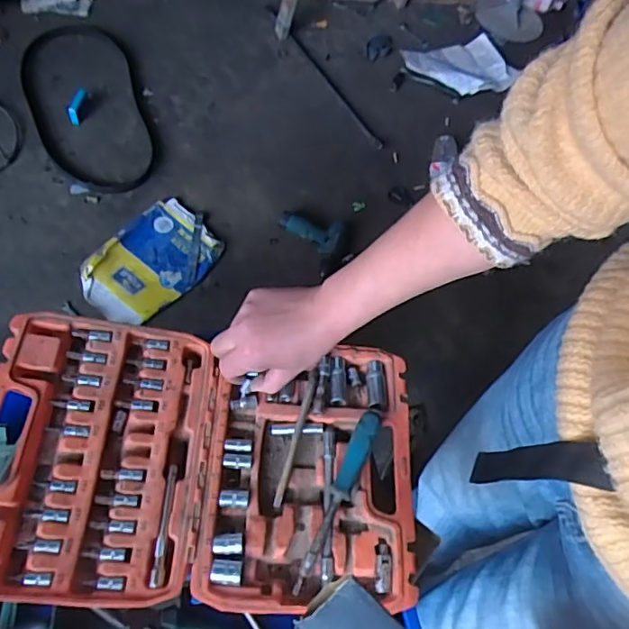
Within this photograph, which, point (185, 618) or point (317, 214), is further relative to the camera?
point (317, 214)

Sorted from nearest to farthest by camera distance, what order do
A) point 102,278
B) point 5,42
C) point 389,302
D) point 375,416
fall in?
1. point 389,302
2. point 375,416
3. point 102,278
4. point 5,42

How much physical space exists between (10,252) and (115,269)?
0.777 feet

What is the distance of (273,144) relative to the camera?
1531 mm

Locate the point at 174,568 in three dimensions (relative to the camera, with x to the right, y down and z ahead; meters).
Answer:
(-0.115, 0.209, 0.456)

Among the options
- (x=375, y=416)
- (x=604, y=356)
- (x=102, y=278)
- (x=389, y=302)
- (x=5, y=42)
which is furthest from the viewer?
(x=5, y=42)

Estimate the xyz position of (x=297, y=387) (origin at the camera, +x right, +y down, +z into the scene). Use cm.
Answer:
(-1.6, 7.2, 54.6)

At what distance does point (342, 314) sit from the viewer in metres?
0.466

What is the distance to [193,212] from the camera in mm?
1399

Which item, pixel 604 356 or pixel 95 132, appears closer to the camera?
pixel 604 356

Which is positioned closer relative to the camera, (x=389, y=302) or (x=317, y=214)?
(x=389, y=302)

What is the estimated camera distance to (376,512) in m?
0.499

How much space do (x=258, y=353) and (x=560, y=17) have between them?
234.3cm

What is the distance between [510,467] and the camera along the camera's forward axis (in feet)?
1.458

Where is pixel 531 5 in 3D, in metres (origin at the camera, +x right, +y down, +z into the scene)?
(0.820, -1.168, 2.096)

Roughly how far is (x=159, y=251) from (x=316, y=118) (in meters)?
0.633

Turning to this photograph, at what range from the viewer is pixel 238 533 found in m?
0.478

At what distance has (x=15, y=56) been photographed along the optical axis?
1.428m

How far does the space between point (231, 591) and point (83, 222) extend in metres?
1.080

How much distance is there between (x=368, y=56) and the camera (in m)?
1.754

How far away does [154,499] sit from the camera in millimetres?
478

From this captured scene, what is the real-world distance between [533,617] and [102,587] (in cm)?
40.4

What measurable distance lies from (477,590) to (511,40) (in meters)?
2.054
